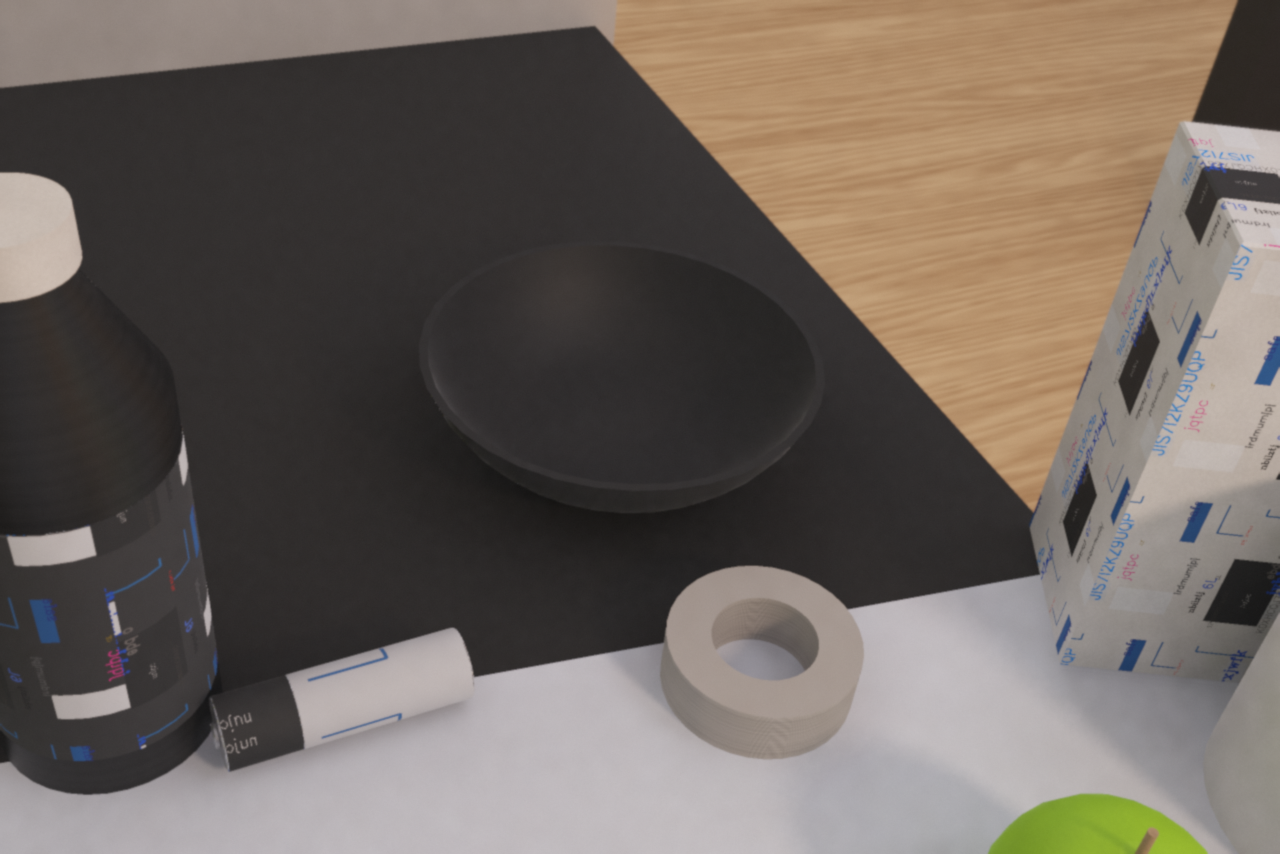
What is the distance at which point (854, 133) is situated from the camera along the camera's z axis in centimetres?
205.9

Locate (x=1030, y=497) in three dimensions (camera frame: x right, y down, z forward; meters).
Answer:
(0.410, 0.074, 1.478)

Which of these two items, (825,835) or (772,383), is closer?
(825,835)

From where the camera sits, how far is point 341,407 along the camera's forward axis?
0.506 metres

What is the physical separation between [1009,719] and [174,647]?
241 millimetres

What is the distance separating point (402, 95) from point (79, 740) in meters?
0.408

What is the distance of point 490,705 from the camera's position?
41.1cm

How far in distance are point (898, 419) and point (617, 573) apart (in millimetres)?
138

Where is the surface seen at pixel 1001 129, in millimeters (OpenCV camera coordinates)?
(541, -446, 2111)

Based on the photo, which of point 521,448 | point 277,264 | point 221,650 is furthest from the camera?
point 277,264

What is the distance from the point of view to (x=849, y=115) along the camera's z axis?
6.894ft

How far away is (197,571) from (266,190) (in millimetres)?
289

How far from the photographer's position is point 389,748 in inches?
15.59

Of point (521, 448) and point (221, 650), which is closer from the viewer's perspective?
point (221, 650)

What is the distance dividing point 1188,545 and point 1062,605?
5.1 centimetres

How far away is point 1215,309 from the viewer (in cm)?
35.4

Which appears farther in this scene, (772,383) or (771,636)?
(772,383)

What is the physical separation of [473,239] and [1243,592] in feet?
1.093

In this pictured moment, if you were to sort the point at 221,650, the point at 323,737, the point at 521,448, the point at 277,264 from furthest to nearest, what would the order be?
the point at 277,264 > the point at 521,448 > the point at 221,650 > the point at 323,737

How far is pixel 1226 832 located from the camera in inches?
15.70

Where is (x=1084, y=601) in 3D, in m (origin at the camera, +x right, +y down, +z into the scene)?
(0.134, 0.053, 0.426)

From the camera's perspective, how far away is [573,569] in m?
0.456

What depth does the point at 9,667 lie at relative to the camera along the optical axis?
13.57 inches
